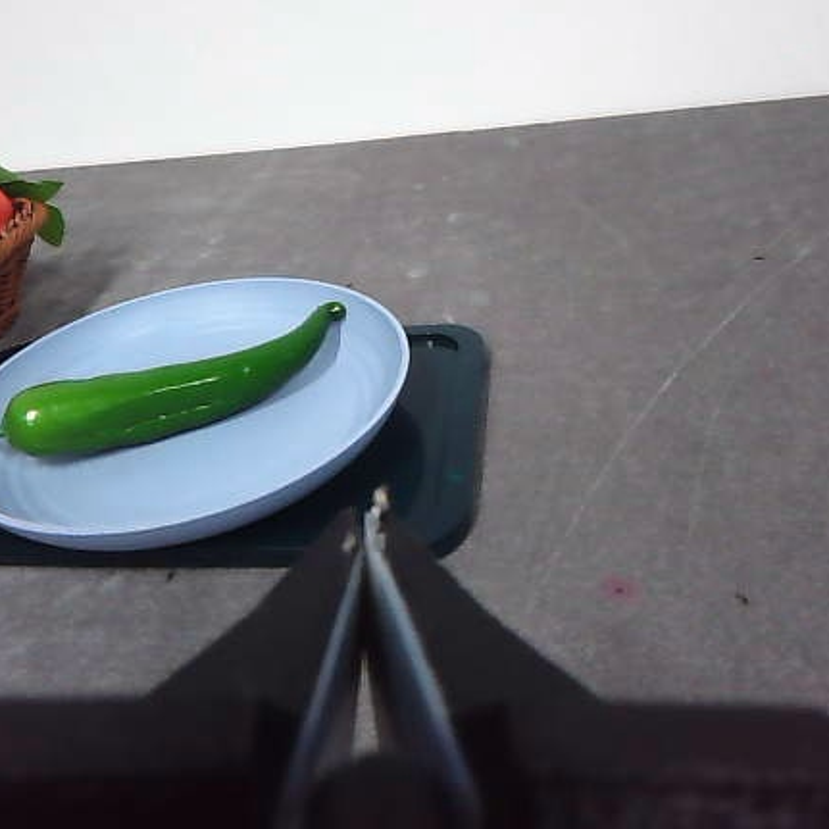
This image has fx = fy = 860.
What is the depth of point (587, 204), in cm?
56.0
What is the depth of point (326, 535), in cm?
11.8
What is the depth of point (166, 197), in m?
0.694
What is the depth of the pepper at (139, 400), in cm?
37.2
